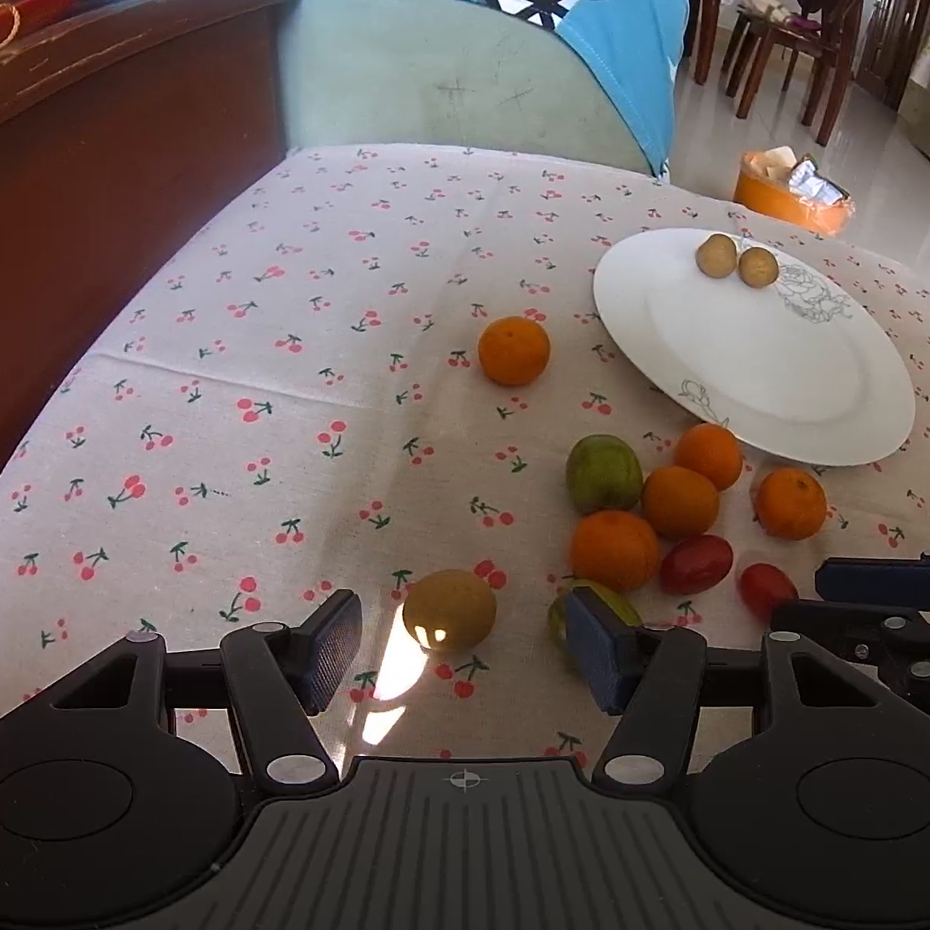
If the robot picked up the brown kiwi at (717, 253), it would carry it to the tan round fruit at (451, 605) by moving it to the left in the frame.
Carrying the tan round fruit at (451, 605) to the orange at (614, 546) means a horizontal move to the right in the frame.
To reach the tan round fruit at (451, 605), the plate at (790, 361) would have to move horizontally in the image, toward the left.
